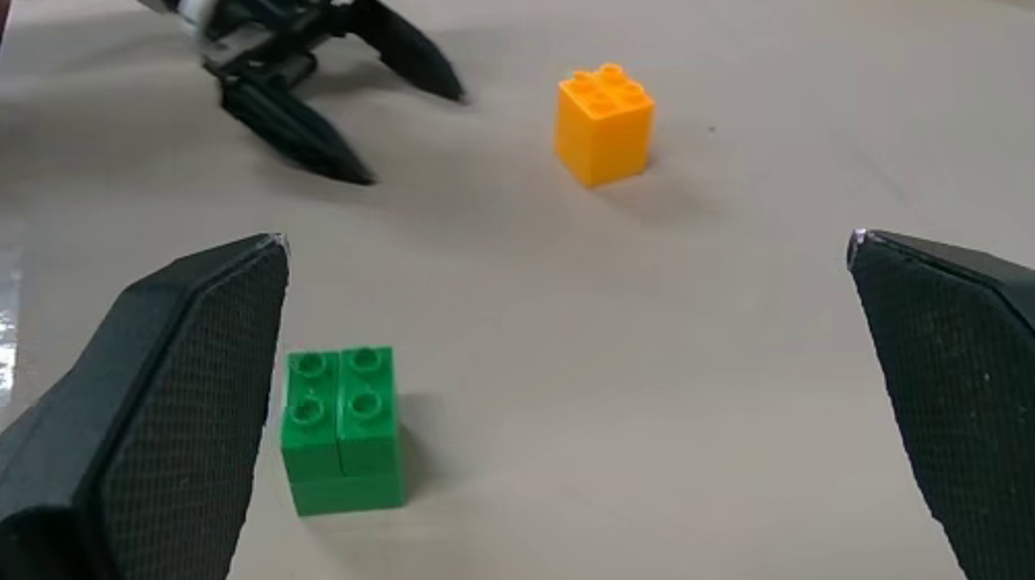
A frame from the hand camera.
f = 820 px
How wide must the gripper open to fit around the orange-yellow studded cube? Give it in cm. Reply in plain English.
I'd say 3.9 centimetres.
